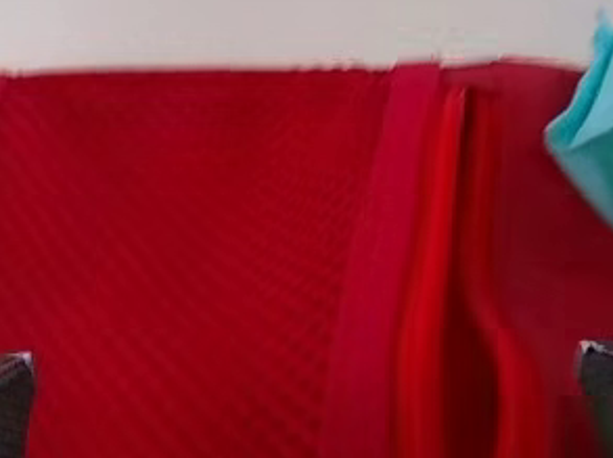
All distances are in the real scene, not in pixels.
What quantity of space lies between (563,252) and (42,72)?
5.51 inches

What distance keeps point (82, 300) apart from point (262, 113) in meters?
0.061

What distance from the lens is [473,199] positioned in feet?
0.518

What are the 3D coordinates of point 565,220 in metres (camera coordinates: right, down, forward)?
(0.047, -0.001, 0.156)

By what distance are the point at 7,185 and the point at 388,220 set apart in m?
0.089

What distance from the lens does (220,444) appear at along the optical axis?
0.133 m

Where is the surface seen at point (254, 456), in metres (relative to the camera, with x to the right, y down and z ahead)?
(-0.008, 0.037, 0.131)

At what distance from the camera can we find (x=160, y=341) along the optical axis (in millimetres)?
151

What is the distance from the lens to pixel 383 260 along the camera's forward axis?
6.01 inches

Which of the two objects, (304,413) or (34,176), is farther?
(34,176)

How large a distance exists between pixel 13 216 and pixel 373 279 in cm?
8.4

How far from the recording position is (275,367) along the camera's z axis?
143 mm

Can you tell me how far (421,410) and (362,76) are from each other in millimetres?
93

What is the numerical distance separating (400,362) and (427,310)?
0.035 ft

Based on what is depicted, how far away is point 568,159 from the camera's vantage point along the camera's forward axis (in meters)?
0.149

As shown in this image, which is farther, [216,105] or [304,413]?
[216,105]

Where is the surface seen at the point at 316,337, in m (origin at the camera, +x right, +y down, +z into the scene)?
(0.002, 0.019, 0.145)

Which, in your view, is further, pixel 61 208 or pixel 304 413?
pixel 61 208

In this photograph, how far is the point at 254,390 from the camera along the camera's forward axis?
14.0 centimetres

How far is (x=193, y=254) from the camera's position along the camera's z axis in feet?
0.548

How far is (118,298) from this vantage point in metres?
0.161
